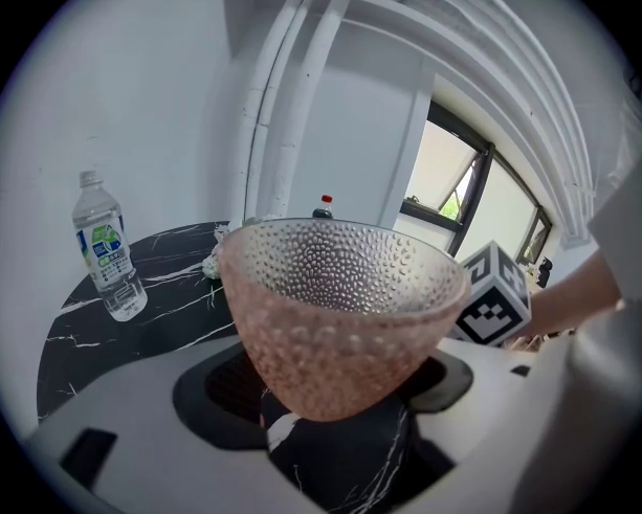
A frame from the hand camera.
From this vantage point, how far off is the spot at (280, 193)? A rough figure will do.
60 cm.
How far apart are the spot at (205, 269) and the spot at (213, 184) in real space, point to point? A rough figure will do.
65 cm.
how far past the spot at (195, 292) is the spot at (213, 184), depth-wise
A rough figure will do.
43 cm.
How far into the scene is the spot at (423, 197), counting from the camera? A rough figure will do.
130 cm.
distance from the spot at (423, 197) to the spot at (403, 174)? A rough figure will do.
76 cm.
